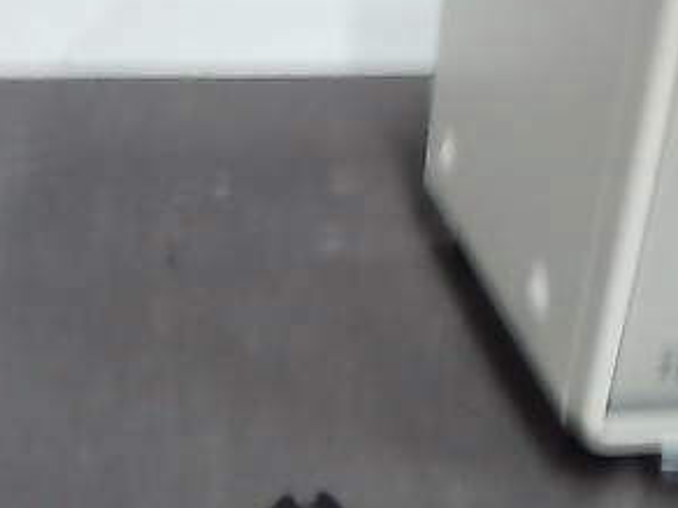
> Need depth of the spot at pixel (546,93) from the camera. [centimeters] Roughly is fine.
About 34 centimeters
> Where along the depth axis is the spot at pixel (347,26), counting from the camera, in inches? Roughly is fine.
About 30 inches
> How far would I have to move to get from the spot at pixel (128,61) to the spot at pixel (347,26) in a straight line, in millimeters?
About 156 millimeters
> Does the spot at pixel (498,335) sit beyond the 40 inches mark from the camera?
No
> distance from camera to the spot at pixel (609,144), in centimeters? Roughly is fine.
About 30 centimeters
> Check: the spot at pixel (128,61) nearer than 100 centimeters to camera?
Yes
